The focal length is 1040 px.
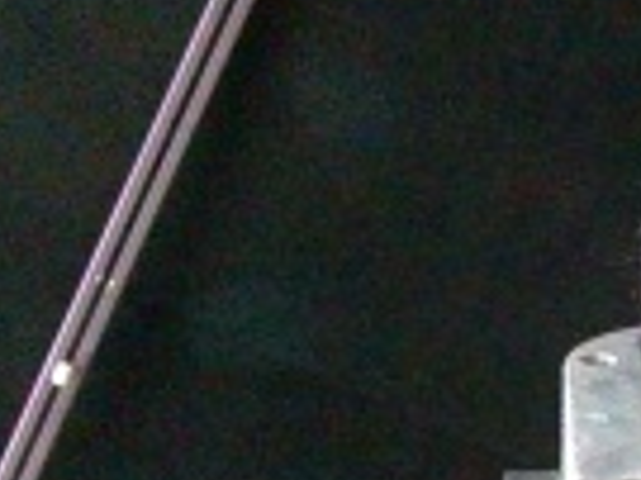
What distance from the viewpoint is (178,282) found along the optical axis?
117.8cm

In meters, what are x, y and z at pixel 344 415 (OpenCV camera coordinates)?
(0.030, 0.204, 1.210)

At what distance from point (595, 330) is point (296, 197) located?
15.20 inches

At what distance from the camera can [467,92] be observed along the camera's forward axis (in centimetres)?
117.9

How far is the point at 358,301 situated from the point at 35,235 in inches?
13.20

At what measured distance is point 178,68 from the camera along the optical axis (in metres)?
1.145

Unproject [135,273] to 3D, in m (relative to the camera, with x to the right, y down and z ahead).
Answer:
(-0.186, 0.039, 1.171)

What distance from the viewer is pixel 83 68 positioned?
1143 mm

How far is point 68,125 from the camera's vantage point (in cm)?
114.9

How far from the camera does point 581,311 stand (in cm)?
121.7

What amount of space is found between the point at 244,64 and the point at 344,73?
103 mm

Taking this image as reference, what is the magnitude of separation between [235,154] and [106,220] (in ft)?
0.483

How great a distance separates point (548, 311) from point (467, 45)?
1.051 feet

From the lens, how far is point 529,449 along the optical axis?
1.234 m

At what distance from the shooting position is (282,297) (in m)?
1.188

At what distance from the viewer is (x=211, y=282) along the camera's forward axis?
3.872ft

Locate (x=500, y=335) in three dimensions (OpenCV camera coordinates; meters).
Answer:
(0.214, 0.112, 1.213)

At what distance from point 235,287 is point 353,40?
0.974 ft
